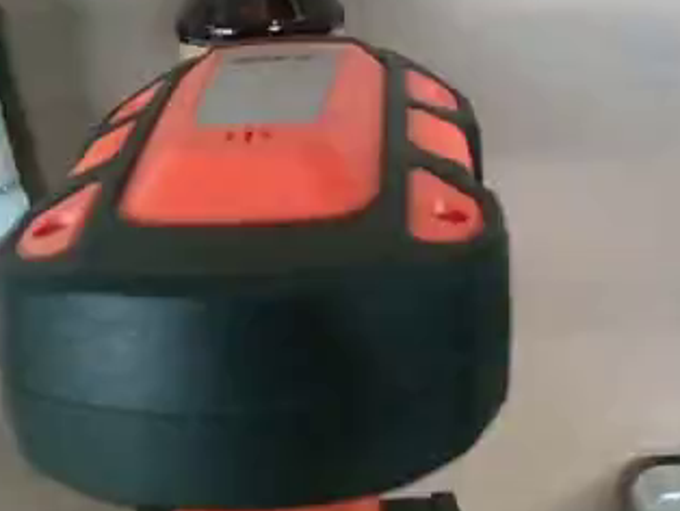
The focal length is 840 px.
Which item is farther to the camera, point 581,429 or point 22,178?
point 581,429

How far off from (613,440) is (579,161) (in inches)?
4.27

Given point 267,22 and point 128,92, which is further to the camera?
point 128,92

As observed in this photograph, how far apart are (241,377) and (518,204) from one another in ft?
0.658

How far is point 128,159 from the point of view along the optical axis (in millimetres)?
106

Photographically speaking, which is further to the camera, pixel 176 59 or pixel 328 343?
pixel 176 59

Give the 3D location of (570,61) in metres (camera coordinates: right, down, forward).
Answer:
(0.068, -0.057, 0.245)

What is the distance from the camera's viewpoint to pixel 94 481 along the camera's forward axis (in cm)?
8.2

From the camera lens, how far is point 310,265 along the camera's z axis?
7.9 cm

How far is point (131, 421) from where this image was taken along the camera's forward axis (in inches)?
3.11

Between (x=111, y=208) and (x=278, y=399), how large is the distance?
31 millimetres

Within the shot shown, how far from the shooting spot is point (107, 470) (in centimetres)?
8.1

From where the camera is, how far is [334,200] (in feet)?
0.301

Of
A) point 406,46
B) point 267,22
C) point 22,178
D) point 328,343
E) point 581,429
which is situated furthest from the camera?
point 581,429

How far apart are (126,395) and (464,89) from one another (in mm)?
191

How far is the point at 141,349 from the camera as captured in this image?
0.078 metres

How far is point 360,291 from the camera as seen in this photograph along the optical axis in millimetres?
77

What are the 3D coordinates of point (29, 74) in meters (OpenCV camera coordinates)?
(-0.093, -0.054, 0.252)

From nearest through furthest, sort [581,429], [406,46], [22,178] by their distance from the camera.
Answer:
[406,46] < [22,178] < [581,429]

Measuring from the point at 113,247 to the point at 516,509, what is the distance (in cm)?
26.6

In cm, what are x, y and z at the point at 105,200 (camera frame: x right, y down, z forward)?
(-2.7, -0.6, 9.6)

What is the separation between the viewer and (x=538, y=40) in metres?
0.243
